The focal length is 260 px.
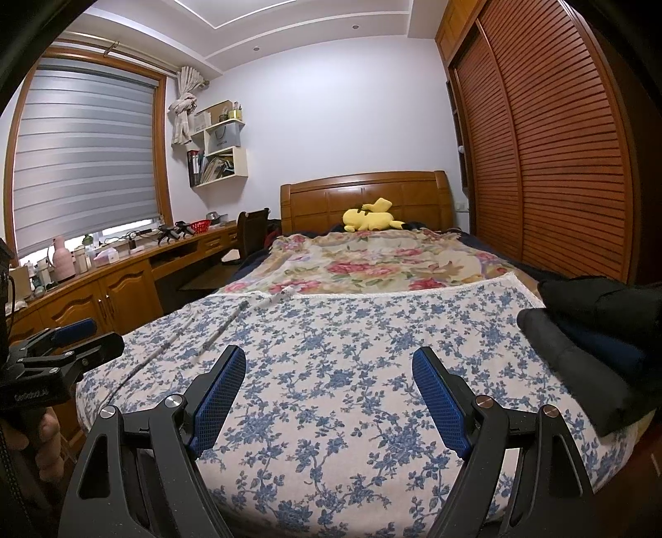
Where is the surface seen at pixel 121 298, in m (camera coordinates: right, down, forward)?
(-1.063, 0.095, 0.967)

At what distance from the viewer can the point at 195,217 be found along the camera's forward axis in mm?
2072

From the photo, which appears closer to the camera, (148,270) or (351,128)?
(148,270)

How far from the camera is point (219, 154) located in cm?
186.5

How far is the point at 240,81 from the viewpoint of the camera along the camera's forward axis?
176.9 cm

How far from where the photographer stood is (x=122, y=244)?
1195 mm

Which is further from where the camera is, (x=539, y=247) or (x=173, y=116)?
(x=173, y=116)

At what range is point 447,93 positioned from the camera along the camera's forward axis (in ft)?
5.046

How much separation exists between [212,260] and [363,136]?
1538 millimetres

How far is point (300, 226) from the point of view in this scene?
1.986 m

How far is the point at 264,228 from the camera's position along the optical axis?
185.8cm

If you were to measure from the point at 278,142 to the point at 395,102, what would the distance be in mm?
1064

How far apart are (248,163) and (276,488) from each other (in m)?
2.337

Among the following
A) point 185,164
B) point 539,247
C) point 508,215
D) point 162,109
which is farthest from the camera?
point 185,164

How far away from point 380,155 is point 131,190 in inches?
76.44

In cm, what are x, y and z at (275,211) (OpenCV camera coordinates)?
(-46.4, -59.0, 211.0)

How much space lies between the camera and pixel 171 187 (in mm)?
1740

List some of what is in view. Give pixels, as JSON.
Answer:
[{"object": "wooden desk", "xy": [103, 273]}]
